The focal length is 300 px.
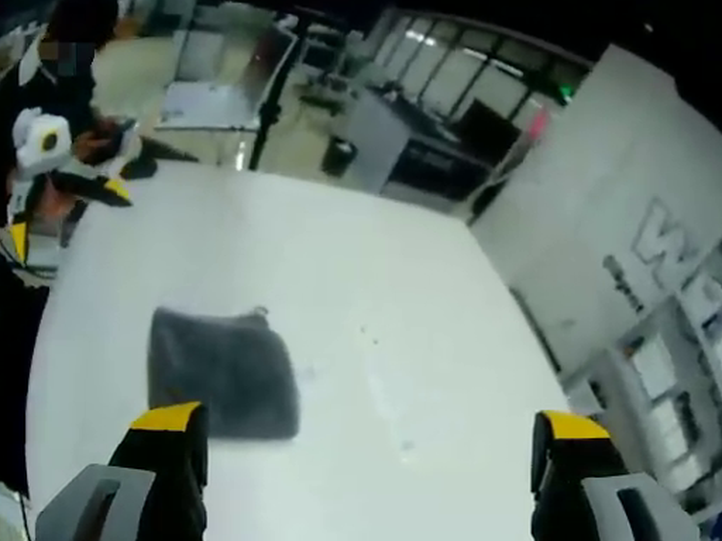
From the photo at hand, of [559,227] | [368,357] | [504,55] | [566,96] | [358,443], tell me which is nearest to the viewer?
[358,443]

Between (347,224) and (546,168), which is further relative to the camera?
(546,168)

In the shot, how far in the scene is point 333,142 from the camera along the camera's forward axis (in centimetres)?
239.5

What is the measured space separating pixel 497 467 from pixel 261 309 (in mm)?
538

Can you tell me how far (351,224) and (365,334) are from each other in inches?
12.68

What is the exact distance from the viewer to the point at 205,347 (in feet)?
1.113

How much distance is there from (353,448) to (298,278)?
32.4 cm

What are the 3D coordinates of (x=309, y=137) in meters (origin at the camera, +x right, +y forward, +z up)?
(-0.529, 2.846, 1.376)

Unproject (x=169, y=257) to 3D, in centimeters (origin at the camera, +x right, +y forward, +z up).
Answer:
(-34.1, 45.6, 2.6)

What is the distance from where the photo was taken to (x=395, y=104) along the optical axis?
2.392m

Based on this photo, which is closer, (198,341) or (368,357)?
(198,341)

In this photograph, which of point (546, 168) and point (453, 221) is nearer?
point (453, 221)

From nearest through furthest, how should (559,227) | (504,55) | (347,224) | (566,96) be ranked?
(347,224) < (559,227) < (566,96) < (504,55)

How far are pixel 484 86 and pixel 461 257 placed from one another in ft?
12.558

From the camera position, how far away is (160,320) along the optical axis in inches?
12.49

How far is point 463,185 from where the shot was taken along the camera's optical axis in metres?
2.585

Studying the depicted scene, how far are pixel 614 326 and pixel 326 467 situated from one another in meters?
2.454

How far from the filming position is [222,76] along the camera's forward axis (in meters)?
3.119

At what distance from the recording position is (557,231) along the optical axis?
2.152m

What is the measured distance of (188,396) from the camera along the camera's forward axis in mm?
284

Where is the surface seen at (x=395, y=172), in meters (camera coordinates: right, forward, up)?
(0.276, 2.304, 0.786)

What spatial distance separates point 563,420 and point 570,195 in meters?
2.662

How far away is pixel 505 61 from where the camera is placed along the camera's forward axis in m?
3.018
